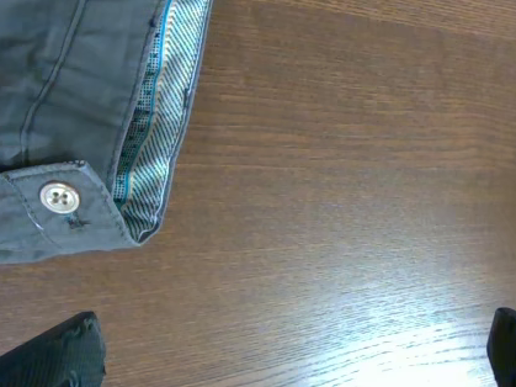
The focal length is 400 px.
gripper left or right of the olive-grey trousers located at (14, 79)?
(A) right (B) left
(A) right
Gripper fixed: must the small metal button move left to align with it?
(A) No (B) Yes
(A) No
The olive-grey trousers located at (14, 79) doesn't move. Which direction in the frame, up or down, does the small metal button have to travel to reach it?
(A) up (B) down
(A) up
